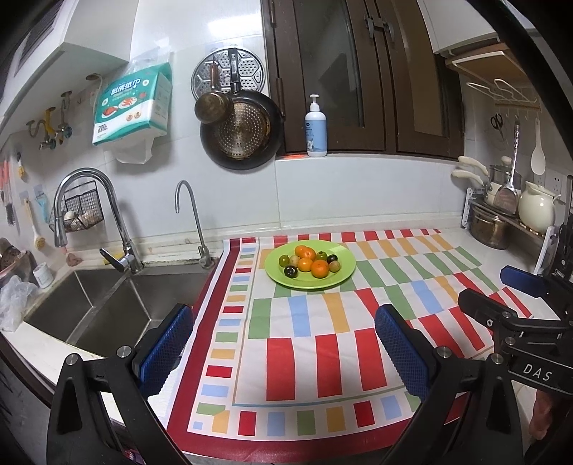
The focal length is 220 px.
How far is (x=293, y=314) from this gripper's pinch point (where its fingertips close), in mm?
280

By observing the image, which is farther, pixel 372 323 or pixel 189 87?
pixel 189 87

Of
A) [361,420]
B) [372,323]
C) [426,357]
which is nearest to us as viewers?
[426,357]

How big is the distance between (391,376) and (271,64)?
31.53 inches

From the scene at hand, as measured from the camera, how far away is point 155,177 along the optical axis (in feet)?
1.91

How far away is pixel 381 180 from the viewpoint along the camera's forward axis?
2.000 ft

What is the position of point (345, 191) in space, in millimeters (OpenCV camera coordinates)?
(184, -154, 626)

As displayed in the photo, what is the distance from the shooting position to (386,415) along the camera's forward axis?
191 millimetres

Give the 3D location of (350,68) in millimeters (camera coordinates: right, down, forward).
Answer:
(217, -563, 519)

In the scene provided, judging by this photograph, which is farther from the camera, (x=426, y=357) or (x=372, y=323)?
(x=372, y=323)

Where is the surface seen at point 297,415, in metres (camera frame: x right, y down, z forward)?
(0.017, 0.219, 0.216)

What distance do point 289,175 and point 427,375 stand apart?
23.49 inches

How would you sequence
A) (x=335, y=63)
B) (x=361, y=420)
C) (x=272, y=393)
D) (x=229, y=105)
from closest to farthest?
(x=361, y=420) → (x=272, y=393) → (x=229, y=105) → (x=335, y=63)

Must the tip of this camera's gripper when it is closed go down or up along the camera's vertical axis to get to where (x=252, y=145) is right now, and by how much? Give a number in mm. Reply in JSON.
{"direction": "up", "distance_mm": 284}

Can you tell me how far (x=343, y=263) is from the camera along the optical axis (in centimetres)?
51.3

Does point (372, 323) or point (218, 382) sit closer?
point (218, 382)

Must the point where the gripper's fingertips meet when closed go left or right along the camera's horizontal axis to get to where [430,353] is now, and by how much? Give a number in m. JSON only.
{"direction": "right", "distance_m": 0.057}

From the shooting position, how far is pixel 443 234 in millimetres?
615

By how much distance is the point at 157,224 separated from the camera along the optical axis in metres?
0.65

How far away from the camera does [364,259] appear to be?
1.777 ft

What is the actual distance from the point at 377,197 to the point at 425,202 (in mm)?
203

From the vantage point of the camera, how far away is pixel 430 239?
601 mm

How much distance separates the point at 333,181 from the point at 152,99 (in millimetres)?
553

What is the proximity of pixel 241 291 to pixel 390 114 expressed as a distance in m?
0.70

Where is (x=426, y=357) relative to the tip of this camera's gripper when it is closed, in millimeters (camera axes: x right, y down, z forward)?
(54, 8, -69)

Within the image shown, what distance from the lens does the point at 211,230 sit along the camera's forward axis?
667 mm

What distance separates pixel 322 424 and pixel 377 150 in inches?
28.75
